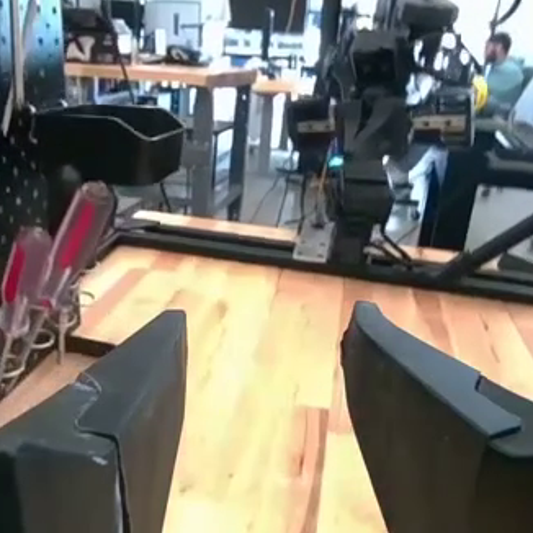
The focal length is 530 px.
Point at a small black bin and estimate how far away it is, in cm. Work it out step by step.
Location: (116, 141)
Edges: (37, 141), (179, 148)
Apparent span = √((179 − 37)² + (148 − 141)²) = 142 px
Actual span ≈ 12.1 cm
Depth = focal length × actual span ÷ apparent span = 530 × 12.1 ÷ 142 = 45.2 cm
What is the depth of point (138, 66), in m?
2.413
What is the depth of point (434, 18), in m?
0.525
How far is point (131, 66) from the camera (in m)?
2.398
